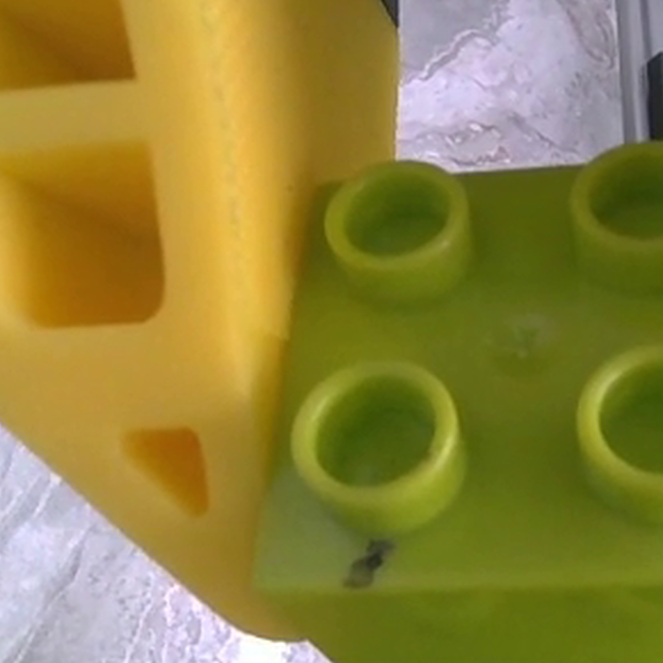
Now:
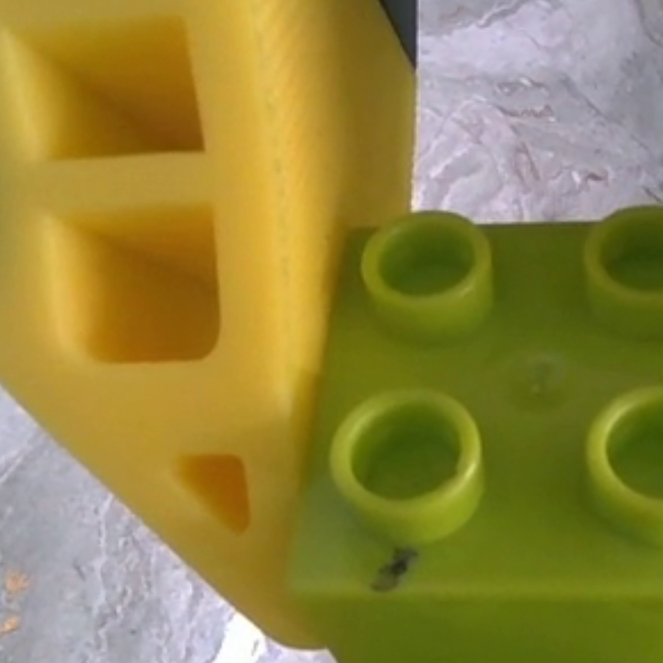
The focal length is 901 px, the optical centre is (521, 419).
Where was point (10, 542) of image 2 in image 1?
out of view
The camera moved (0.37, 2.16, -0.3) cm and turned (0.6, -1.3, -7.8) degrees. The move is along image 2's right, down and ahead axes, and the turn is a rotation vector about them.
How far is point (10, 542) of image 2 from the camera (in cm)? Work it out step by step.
Same point in image 1: out of view, so can't triangulate
Depth ≈ 16.3 cm
